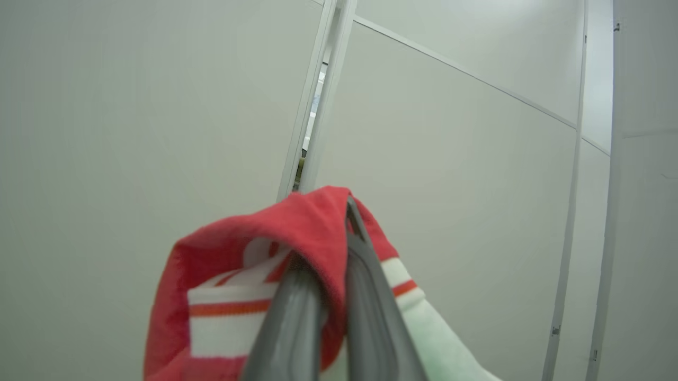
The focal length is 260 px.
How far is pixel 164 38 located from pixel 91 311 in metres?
0.54

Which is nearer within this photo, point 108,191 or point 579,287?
point 108,191

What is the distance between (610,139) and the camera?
108.1 cm

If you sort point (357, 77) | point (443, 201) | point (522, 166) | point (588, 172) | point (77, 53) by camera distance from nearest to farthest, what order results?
1. point (77, 53)
2. point (357, 77)
3. point (443, 201)
4. point (522, 166)
5. point (588, 172)

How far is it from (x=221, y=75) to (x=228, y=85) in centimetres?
2.4

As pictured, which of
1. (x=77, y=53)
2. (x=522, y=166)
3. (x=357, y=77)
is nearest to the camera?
(x=77, y=53)

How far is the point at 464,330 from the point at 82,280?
3.167ft

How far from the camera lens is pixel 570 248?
37.92 inches

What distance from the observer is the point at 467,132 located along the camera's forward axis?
783 mm

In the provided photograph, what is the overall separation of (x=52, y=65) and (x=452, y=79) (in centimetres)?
91.8

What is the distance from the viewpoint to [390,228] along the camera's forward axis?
2.269ft

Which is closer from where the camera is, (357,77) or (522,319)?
(357,77)

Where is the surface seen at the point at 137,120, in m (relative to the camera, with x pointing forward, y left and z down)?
(0.485, 0.378, -0.132)

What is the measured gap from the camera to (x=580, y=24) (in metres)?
1.01

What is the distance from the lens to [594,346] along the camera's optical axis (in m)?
0.92

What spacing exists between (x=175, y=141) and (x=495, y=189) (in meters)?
0.90

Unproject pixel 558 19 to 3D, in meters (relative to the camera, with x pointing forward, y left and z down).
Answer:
(0.953, -0.869, -0.665)

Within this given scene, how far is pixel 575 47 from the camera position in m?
0.99

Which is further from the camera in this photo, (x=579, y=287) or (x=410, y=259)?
(x=579, y=287)

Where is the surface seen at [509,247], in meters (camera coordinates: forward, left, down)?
(0.864, -0.590, 0.197)

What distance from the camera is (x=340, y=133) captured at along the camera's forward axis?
0.64 metres

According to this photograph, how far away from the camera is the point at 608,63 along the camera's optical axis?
42.72 inches

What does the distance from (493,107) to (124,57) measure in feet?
3.20
